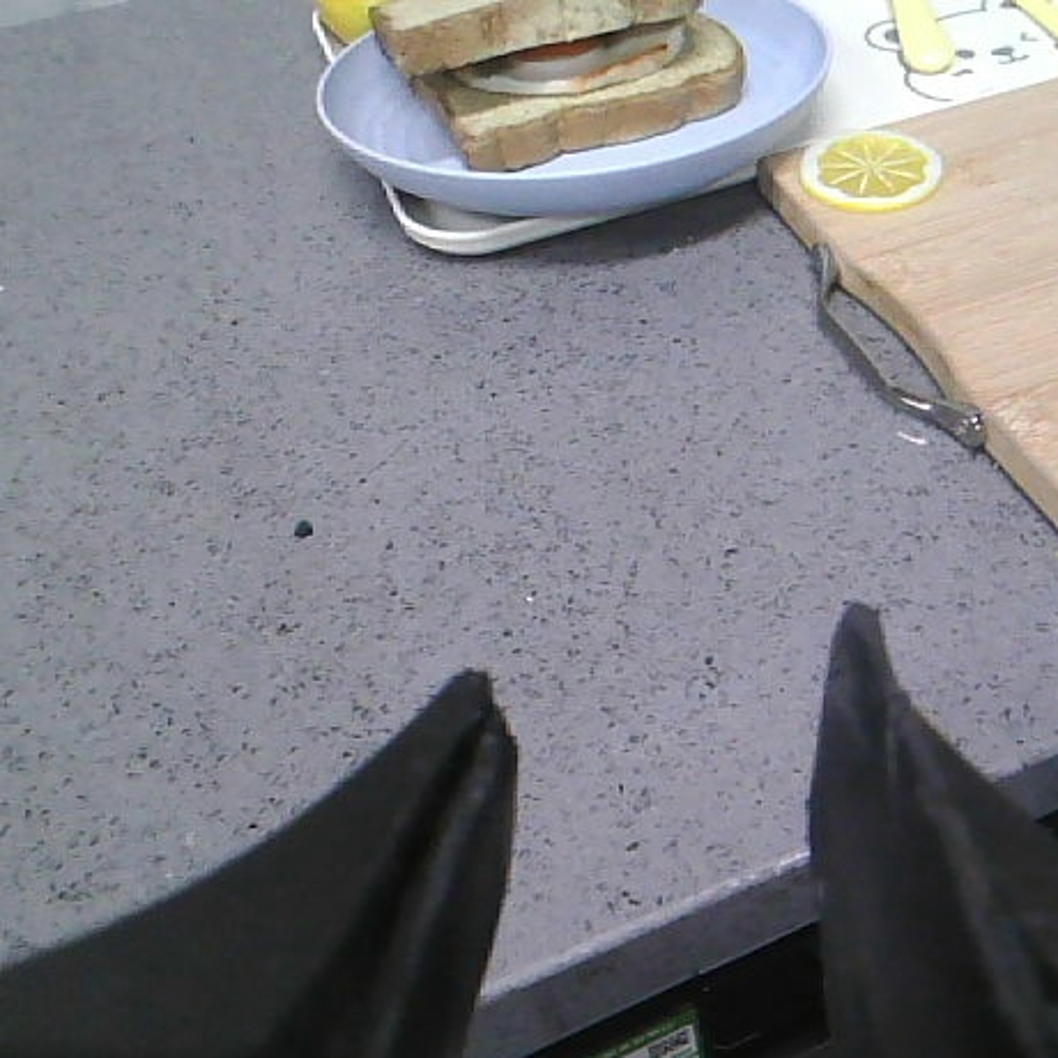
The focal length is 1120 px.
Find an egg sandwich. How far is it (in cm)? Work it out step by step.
Position in the image: (530, 81)
Endpoints: (412, 85), (741, 85)
Span in pixels = 741 - 412 = 329 px
True span ≈ 14.8 cm
Distance = focal length · true span / span in pixels = 1120 · 14.8 / 329 = 50.4 cm
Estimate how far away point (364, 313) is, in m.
0.448
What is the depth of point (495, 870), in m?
0.109
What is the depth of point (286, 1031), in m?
0.062
